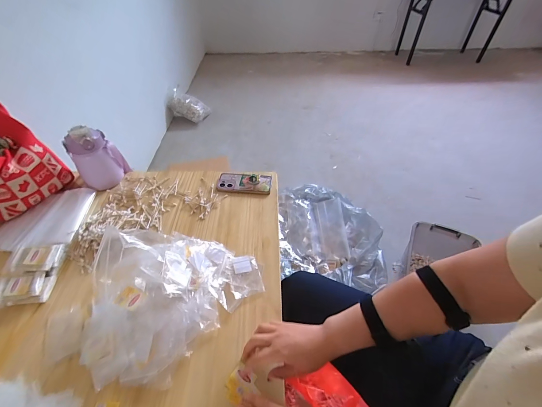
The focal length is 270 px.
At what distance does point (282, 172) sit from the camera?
1.77 meters

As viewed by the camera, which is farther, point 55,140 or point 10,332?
point 55,140

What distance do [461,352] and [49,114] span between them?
2087 millimetres

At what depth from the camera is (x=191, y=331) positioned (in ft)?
1.64

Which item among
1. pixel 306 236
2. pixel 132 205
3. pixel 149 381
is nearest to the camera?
pixel 149 381

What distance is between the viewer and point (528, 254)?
0.25m

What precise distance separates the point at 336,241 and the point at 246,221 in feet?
1.86

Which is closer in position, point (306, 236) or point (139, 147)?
point (306, 236)

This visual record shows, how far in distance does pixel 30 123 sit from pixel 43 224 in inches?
48.41

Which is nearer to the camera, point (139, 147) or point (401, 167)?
point (401, 167)

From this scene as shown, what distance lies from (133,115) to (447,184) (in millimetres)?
2003

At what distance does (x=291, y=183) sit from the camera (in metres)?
1.75

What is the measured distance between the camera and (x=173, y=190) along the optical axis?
0.80 meters

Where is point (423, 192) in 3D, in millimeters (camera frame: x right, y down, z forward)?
(892, -64, 1579)

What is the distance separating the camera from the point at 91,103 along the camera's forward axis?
1602mm

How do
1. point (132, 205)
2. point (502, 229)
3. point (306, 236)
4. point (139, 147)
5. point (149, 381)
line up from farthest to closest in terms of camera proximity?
point (139, 147) → point (502, 229) → point (306, 236) → point (132, 205) → point (149, 381)

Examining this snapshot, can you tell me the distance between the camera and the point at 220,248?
626 millimetres

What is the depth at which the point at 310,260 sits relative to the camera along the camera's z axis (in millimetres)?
1108

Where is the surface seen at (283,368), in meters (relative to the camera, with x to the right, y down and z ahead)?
(0.021, 0.272, 0.443)

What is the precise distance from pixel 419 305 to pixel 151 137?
1.88m

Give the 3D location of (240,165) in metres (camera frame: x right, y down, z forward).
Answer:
(-0.201, -0.252, 1.771)

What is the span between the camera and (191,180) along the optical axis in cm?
85.3

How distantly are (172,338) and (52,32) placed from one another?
161.2 centimetres
